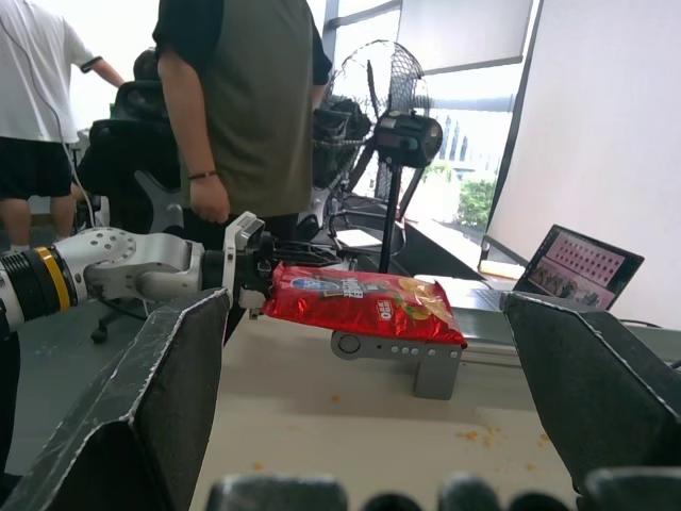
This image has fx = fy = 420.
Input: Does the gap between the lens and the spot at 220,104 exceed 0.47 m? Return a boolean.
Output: True
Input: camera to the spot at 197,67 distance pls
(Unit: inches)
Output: The depth is 35.0 in.
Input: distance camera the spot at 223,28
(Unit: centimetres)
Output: The spot at 223,28 sits about 90.4 cm away.
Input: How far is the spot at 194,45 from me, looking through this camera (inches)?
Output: Roughly 34.4 in from the viewpoint.
